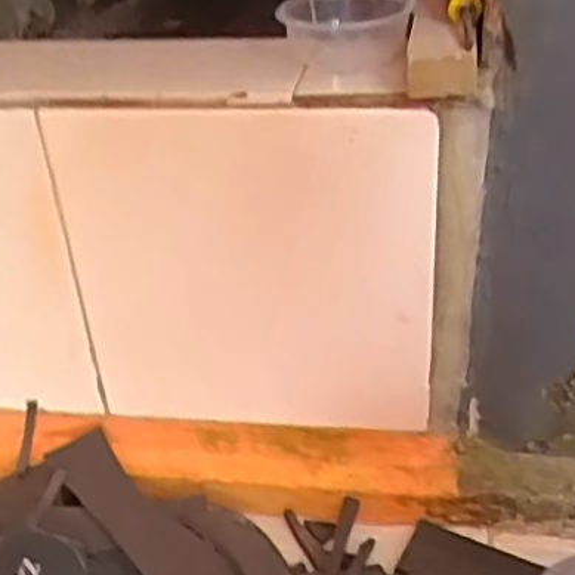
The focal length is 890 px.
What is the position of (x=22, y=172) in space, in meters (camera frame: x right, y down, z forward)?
(-0.212, -0.092, 0.722)

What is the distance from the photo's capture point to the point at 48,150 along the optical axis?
70.0 centimetres

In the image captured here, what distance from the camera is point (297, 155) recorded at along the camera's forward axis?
0.682m

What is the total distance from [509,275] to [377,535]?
259mm

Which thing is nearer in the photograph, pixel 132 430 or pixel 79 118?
pixel 79 118

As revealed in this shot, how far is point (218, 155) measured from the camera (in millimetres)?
689

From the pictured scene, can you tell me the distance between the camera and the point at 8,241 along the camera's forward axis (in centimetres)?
78.1

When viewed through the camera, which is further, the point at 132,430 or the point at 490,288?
the point at 132,430

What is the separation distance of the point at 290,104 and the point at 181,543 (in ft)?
1.166

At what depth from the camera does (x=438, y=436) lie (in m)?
0.778

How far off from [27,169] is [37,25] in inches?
56.36

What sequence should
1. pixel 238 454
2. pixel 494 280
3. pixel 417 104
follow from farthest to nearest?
pixel 238 454, pixel 494 280, pixel 417 104

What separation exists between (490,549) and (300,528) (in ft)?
0.535

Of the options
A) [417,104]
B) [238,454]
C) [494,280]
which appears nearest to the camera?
[417,104]

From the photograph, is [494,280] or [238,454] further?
[238,454]

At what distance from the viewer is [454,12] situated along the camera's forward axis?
639mm

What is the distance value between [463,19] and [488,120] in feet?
0.236

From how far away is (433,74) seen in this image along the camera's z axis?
59.1 cm

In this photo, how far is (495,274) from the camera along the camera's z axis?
2.294 ft

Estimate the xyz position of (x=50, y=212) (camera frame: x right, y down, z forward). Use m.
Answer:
(-0.197, -0.062, 0.747)

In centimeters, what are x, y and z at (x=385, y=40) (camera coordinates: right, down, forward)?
(7.3, -18.4, 67.8)

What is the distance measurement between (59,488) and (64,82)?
0.340 meters

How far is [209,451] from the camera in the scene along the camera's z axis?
0.807m
